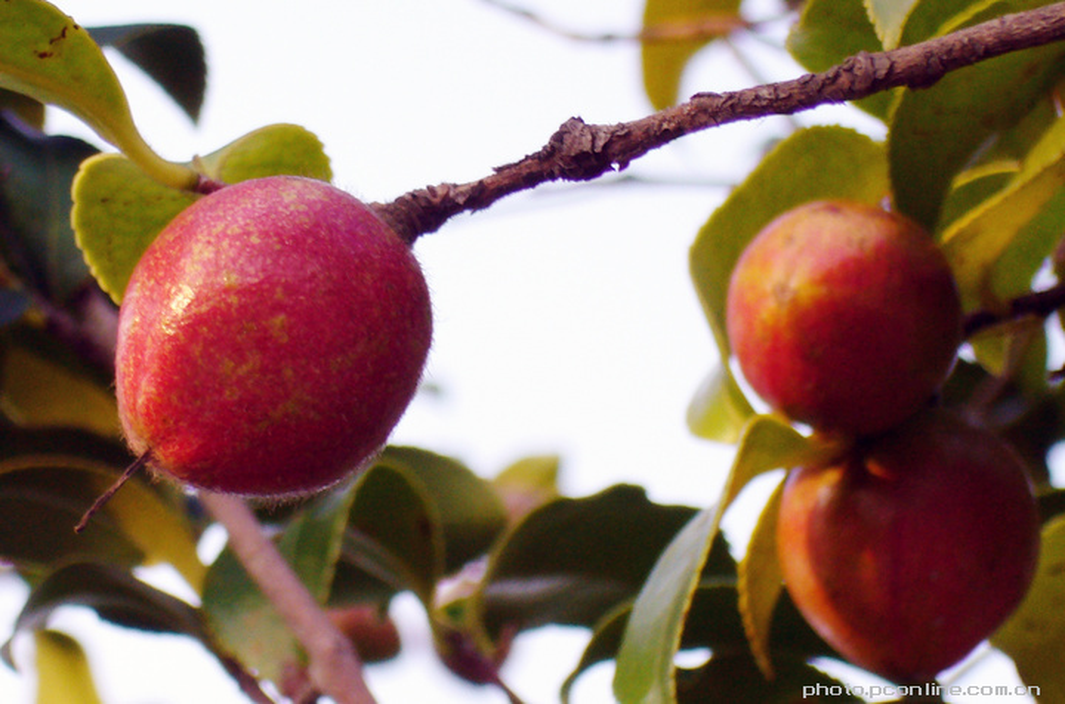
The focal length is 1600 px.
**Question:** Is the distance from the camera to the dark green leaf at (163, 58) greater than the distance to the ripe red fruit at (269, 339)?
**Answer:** yes

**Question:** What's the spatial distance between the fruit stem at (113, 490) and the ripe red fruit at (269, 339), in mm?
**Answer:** Around 22 millimeters.

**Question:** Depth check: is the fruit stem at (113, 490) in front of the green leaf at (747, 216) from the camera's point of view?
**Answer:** yes

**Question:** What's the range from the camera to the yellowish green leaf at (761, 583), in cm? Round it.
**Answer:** Around 18 centimeters.

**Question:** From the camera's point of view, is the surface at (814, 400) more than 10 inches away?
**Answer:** no

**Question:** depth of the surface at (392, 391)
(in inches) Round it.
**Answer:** Estimated at 6 inches.

